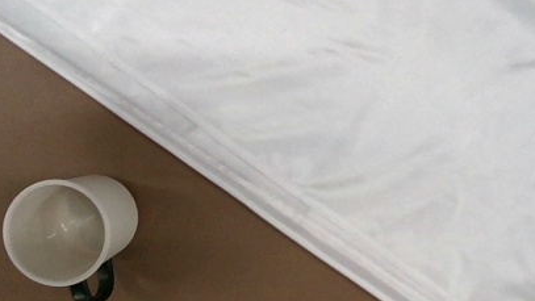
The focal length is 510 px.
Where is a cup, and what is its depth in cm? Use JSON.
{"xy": [67, 226], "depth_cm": 51.9}
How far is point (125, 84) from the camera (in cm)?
51.4
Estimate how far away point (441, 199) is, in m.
0.53
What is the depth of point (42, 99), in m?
0.52
